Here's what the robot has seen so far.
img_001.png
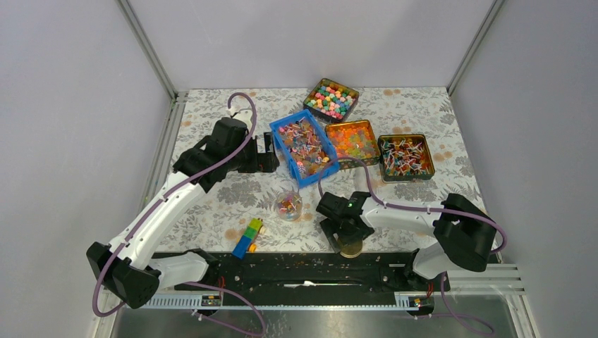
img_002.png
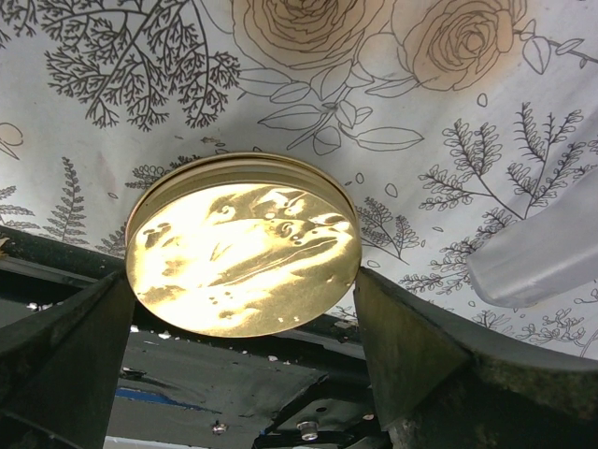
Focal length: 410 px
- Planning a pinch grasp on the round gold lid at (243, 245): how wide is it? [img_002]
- roughly 74 millimetres
